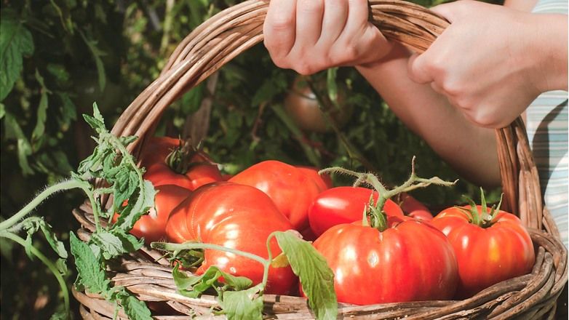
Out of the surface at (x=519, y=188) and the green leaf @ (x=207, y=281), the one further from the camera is the surface at (x=519, y=188).
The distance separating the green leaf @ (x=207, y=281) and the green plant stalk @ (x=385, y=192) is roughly 14.0 cm.
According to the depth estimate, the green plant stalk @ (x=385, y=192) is 68.3 cm from the camera.
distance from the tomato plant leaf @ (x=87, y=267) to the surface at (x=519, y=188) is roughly 37.8 cm
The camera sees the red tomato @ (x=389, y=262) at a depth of 66.3 cm.
